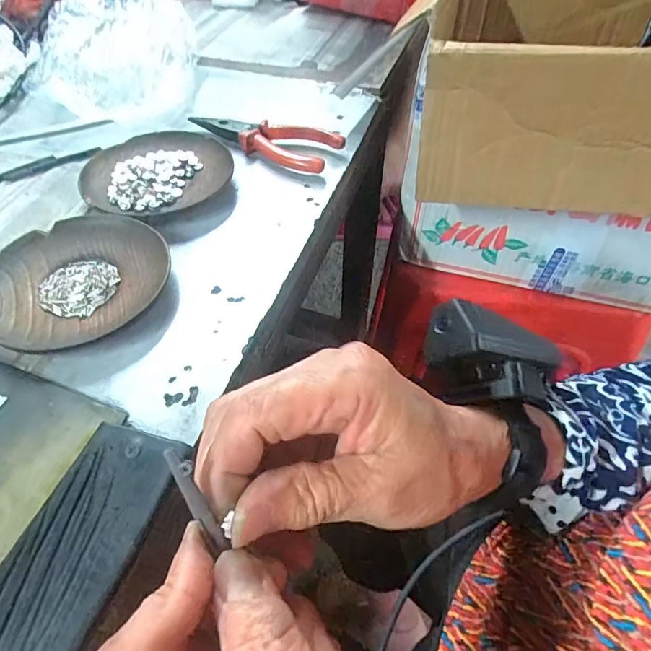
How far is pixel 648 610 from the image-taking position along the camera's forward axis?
0.574 ft

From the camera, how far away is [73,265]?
1.031ft

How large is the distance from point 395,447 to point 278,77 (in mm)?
477

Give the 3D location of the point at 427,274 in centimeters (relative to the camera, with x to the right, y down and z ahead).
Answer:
(11.2, -5.6, 51.4)

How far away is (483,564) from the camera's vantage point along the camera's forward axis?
285 mm

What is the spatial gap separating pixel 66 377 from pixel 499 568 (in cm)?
27.2

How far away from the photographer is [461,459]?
0.176 metres

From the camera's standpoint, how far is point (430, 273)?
0.513 metres

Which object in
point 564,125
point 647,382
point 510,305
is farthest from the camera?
point 510,305

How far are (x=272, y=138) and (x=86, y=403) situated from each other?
0.277m

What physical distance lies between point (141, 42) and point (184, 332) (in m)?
0.326

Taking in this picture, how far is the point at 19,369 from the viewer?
267 mm

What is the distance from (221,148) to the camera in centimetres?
39.2

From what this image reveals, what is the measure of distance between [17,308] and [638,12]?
638 millimetres

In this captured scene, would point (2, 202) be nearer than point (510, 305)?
Yes

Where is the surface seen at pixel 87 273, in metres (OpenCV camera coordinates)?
(-0.156, -0.034, 0.308)

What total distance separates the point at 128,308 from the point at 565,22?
1.863 feet

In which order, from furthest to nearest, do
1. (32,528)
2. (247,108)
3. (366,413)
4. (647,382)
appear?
(247,108), (647,382), (32,528), (366,413)

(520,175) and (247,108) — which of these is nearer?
(520,175)

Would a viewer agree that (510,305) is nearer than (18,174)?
No

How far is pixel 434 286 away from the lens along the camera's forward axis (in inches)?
20.12

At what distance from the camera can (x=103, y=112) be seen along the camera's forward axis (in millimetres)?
450

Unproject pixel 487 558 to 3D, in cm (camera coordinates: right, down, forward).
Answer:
(9.8, 14.1, 28.6)
